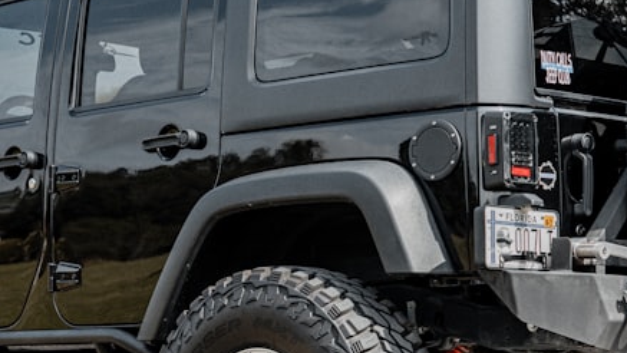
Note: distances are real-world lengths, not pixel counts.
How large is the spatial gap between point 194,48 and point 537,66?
4.64 feet

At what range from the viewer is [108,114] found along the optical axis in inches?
226

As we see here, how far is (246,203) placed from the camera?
4929 mm

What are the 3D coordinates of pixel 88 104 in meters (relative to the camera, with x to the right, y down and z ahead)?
(-0.93, -0.30, 5.88)

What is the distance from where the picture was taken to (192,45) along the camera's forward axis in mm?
5558

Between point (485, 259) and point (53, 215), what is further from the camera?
point (53, 215)

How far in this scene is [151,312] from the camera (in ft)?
17.3

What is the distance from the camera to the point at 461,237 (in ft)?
15.0

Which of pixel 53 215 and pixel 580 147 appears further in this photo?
pixel 53 215

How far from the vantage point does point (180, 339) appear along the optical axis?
4931 millimetres

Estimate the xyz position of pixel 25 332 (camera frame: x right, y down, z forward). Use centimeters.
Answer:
(-121, 65, 594)

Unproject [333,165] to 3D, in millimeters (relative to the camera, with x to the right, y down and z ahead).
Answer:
(68, -36, 4835)

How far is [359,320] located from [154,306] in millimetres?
1024

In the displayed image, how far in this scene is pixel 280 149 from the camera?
16.7 ft

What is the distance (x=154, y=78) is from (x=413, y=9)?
1.26m

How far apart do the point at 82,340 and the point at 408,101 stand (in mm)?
1764

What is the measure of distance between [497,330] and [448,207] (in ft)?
1.54

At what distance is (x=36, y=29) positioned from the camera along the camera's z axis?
6256mm

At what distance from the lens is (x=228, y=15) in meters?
5.45

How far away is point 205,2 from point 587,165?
5.52ft
